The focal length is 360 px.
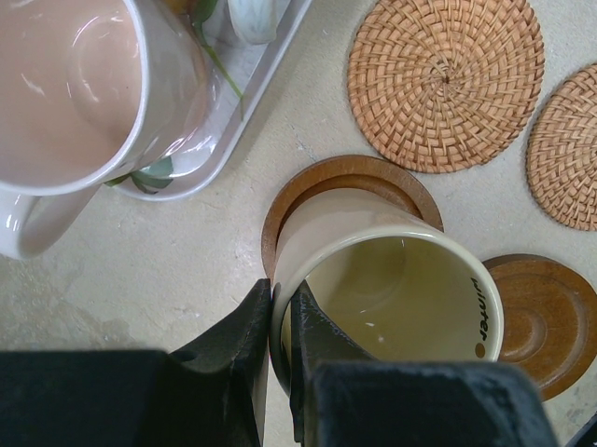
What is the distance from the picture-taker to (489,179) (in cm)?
21.7

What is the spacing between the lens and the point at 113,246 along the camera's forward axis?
22.9 cm

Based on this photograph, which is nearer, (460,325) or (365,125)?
(460,325)

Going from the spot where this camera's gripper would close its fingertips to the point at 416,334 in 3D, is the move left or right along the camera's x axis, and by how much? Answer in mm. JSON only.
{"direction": "right", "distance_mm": 62}

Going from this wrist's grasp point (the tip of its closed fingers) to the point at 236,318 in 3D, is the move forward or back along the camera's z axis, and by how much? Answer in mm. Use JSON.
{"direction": "back", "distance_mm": 49}

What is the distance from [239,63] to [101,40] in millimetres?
74

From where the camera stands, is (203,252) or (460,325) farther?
(203,252)

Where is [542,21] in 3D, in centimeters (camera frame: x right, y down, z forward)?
(13.0, -11.2, 19.5)

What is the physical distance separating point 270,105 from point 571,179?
0.18m

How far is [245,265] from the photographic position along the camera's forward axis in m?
0.23

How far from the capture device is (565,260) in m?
0.23

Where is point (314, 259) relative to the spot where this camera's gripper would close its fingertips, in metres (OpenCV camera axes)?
(0.012, -0.014, -0.031)

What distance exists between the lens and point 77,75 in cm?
19.5

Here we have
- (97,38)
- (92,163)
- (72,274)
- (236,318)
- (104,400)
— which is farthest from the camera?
(72,274)

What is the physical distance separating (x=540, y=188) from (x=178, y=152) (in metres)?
0.21

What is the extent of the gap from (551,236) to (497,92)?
9.7 cm

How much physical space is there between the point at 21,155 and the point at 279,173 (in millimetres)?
123

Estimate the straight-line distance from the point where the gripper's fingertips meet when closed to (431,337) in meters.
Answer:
0.07

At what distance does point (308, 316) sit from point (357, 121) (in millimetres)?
137

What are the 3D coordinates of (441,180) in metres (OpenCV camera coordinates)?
(0.083, -0.028, 0.217)

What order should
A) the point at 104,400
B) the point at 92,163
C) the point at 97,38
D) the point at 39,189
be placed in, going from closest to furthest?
the point at 104,400 → the point at 39,189 → the point at 92,163 → the point at 97,38

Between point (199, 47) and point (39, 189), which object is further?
point (199, 47)

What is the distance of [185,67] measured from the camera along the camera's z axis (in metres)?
0.15

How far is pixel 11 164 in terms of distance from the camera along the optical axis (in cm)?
13.6

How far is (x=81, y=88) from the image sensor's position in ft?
0.64

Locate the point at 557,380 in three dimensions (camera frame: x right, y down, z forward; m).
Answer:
(0.171, 0.103, 0.241)

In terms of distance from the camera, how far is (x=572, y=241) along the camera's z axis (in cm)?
22.7
